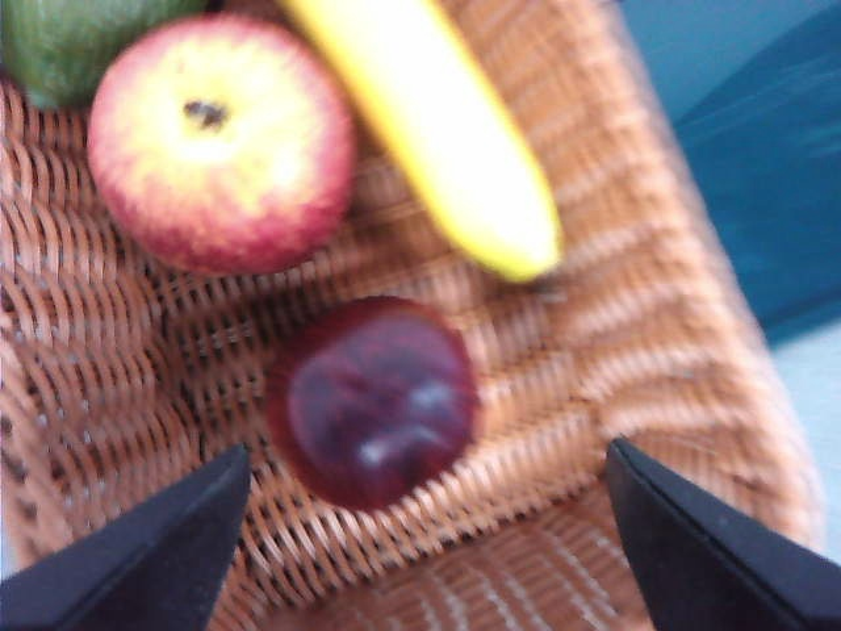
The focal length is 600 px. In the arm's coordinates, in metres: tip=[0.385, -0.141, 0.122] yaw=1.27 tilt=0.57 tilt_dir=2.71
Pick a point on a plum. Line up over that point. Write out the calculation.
Plum: at (372, 401)
Where the gripper would land: (424, 455)
Offset right in the picture ~ -0.014 m
Offset up in the picture ~ 0.014 m
Picture right, in the arm's axes = (cos(yaw), sin(yaw)) = (cos(1.27), sin(1.27)) = (0.296, 0.955)
Picture up, in the arm's axes = (-sin(yaw), cos(yaw)) = (-0.955, 0.296)
Move = offset right * picture right + offset up * picture up = -0.014 * (0.296, 0.955) + 0.014 * (-0.955, 0.296) = (-0.018, -0.009) m
Goal = tip + move = (0.385, -0.141) + (-0.018, -0.009) = (0.367, -0.150) m
Distance to move = sqrt((-0.018)**2 + (-0.009)**2) = 0.02012 m
Lined up before the move (within 0.02 m)? 0.02012 >= 0.02, so no
